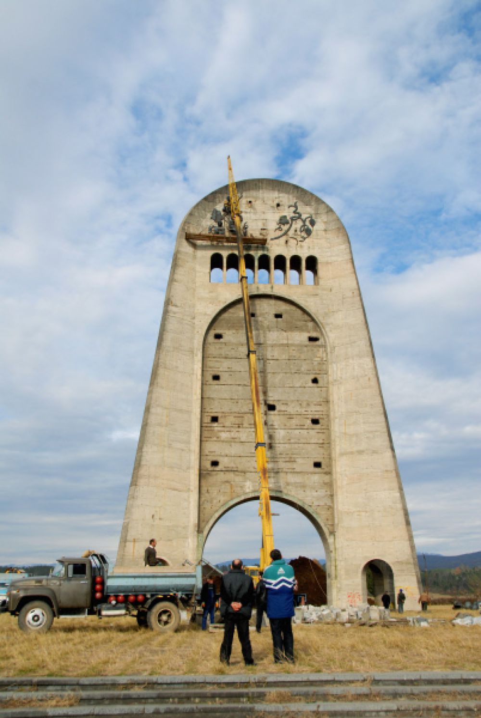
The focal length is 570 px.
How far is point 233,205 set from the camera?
29109 mm

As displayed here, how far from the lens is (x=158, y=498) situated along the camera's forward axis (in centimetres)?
2330

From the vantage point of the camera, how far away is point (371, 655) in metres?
8.66

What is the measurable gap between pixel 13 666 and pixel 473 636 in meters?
8.90

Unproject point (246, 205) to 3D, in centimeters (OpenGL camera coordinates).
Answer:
(29, 806, -2995)

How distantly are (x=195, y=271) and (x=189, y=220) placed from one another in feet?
9.66

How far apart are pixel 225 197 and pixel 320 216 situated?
5.07m

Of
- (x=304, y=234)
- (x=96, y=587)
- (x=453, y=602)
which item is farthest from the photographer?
(x=453, y=602)

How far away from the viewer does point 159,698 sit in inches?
236

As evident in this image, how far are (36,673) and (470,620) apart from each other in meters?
12.7

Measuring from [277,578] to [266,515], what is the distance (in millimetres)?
14499

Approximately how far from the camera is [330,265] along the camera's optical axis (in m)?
29.0

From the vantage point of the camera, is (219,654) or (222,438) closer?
(219,654)

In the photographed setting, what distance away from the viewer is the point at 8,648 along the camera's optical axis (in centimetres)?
925

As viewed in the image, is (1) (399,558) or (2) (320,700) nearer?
(2) (320,700)

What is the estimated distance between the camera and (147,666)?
25.3 ft

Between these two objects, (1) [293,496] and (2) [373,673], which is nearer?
(2) [373,673]

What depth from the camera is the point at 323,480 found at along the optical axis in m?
25.2

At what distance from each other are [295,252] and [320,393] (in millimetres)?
7408

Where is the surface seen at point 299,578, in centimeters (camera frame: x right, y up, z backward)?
(379, -1402, -3650)

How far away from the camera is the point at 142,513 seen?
22.9m

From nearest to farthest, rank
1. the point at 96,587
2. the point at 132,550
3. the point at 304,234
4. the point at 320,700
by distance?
1. the point at 320,700
2. the point at 96,587
3. the point at 132,550
4. the point at 304,234

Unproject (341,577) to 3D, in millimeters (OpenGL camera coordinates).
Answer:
(4136, -8963, -23484)
